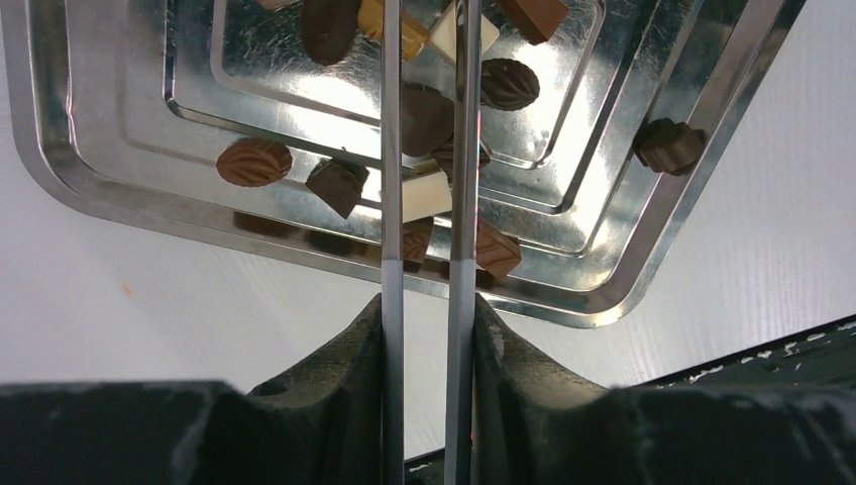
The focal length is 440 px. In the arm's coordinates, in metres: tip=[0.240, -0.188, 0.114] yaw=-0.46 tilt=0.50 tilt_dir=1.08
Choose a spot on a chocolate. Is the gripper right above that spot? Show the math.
Chocolate: pixel (509, 80)
Spot straight below the gripper: (427, 217)
Error right in the picture ~ 0.040 m
Error up in the picture ~ 0.068 m
Picture right, in the arm's axes = (cos(yaw), sin(yaw)) = (cos(-0.46), sin(-0.46)) = (0.896, -0.444)
Picture up, in the arm's axes = (-sin(yaw), cos(yaw)) = (0.444, 0.896)
Move = error right * picture right + error up * picture up = 0.040 * (0.896, -0.444) + 0.068 * (0.444, 0.896) = (0.066, 0.043) m
Goal = tip + move = (0.240, -0.188) + (0.066, 0.043) = (0.306, -0.145) m
Distance to move = sqrt(0.066**2 + 0.043**2) = 0.079 m
Lined up (within 0.02 m)? 0.079 >= 0.02, so no
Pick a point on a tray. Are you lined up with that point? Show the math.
Tray: pixel (149, 80)
Spot straight below the gripper: (427, 217)
Error right in the picture ~ -0.137 m
Error up in the picture ~ 0.069 m
Picture right, in the arm's axes = (cos(yaw), sin(yaw)) = (cos(-0.46), sin(-0.46)) = (0.896, -0.444)
Picture up, in the arm's axes = (-sin(yaw), cos(yaw)) = (0.444, 0.896)
Move = error right * picture right + error up * picture up = -0.137 * (0.896, -0.444) + 0.069 * (0.444, 0.896) = (-0.092, 0.123) m
Goal = tip + move = (0.240, -0.188) + (-0.092, 0.123) = (0.148, -0.065) m
Distance to move = sqrt((-0.092)**2 + 0.123**2) = 0.154 m
Lined up (within 0.02 m)? 0.154 >= 0.02, so no
